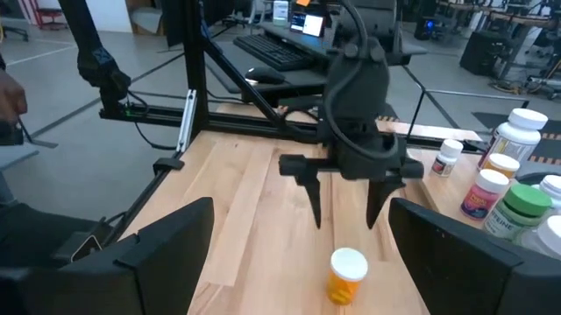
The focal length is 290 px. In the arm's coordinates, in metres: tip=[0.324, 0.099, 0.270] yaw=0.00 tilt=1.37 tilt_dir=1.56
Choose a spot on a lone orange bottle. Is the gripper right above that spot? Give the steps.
Lone orange bottle: pixel (348, 276)
Where the gripper would land: below the image
Offset right in the image ≈ 0.084 m
Offset up in the image ≈ 0.130 m
Image right, in the arm's axes = (cos(yaw), sin(yaw)) = (cos(0.00), sin(0.00)) = (1.000, 0.000)
Image up, in the arm's axes = (-sin(yaw), cos(yaw)) = (0.000, 1.000)
Move = offset right × image right + offset up × image up = 0.084 × (1.000, 0.000) + 0.130 × (0.000, 1.000) = (0.084, 0.130) m
Target = tip + move = (0.324, 0.099) + (0.084, 0.130) = (0.408, 0.229) m
Distance to move = √(0.084² + 0.130²) = 0.155 m
Lined up (within 0.02 m)? 0.155 ≥ 0.02, so no
